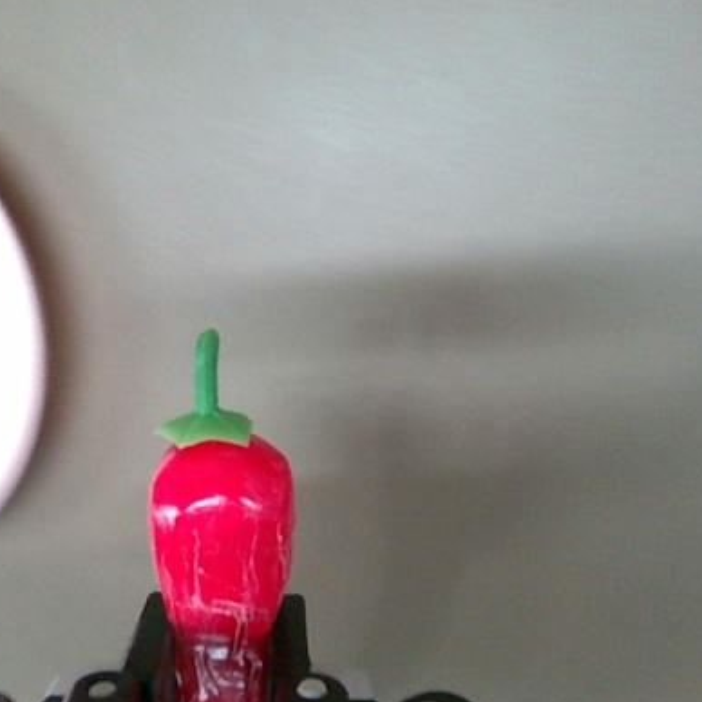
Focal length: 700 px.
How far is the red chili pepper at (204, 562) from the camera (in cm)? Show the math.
Real size ≈ 2.6 cm
Opposite edges: (156, 562), (290, 562)
Size in the image = 290 − 156 = 134 px
Depth = focal length × real size / size in the image = 700 × 2.6 / 134 = 13.6 cm
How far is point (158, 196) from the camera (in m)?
0.251
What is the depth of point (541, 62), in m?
0.216
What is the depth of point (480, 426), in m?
0.245
